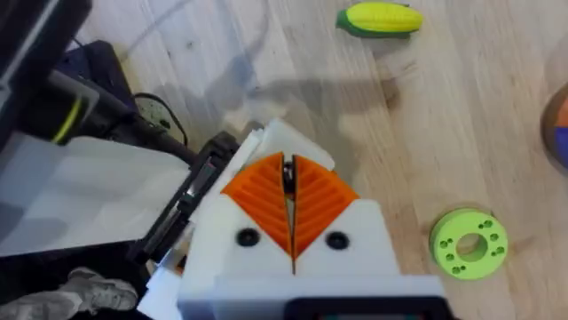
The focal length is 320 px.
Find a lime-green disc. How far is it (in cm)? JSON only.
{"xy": [470, 266], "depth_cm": 39.8}
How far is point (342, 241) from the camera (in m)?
0.12
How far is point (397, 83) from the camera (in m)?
0.38
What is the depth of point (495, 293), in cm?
42.6
